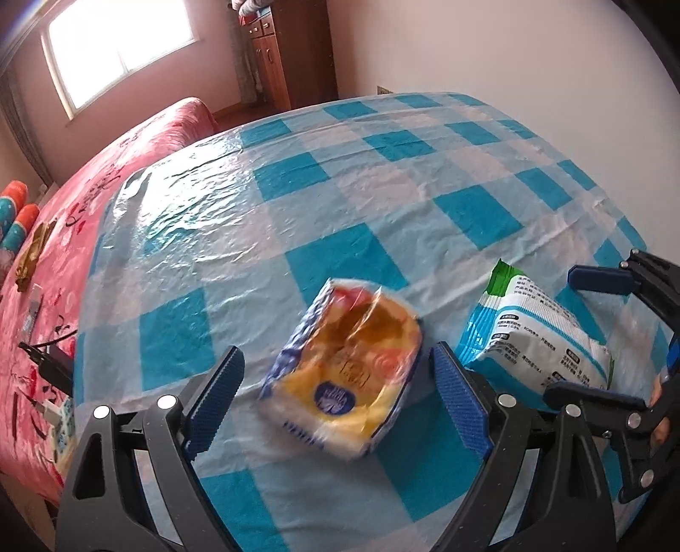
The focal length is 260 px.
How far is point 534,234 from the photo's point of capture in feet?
0.514

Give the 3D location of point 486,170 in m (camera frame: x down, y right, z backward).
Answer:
(-0.102, 0.143, -0.203)

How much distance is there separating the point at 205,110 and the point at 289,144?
1379 millimetres

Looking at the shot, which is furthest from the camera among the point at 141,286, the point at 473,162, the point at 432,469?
the point at 473,162

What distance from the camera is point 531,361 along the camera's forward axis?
3.25 inches

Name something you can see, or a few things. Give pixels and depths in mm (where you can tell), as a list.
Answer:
- table (298, 212): 182 mm
- yellow snack packet (347, 370): 108 mm
- pink bed (51, 263)

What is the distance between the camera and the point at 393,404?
3.91 inches

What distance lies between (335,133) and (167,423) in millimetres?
283

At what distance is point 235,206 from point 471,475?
23.6 centimetres

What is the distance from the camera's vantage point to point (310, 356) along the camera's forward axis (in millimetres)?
111

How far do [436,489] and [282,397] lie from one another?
0.275ft

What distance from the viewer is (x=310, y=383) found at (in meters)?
0.105

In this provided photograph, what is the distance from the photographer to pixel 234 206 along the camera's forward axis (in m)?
0.194

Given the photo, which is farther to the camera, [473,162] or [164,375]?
[473,162]

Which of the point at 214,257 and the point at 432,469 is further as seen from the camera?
the point at 214,257

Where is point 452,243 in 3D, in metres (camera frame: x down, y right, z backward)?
(-0.022, 0.076, -0.156)

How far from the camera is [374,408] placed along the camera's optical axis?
99 millimetres

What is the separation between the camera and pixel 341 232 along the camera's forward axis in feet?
0.551
